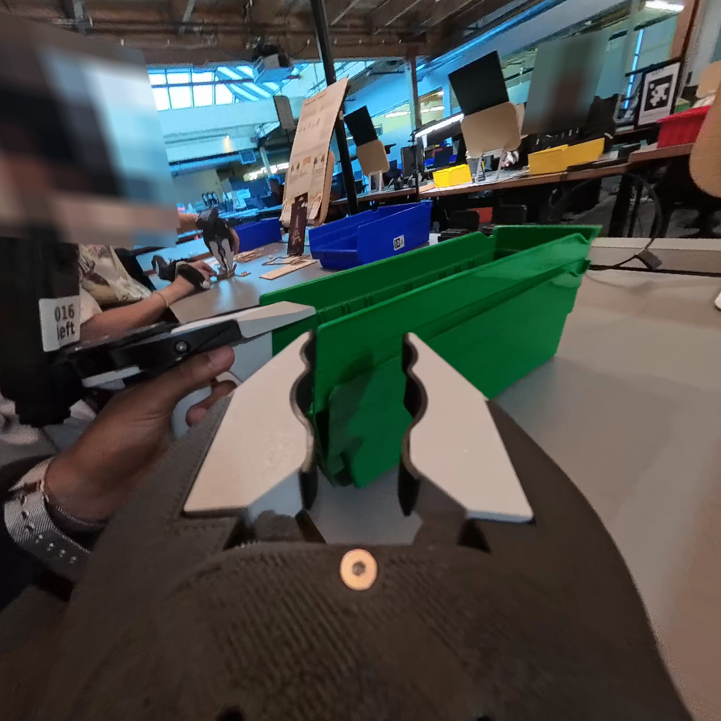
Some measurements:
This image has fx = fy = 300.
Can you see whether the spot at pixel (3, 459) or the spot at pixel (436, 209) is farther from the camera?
spot at pixel (436, 209)
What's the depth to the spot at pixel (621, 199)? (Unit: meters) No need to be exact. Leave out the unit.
1.63
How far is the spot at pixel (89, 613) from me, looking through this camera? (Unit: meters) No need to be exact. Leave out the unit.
0.05
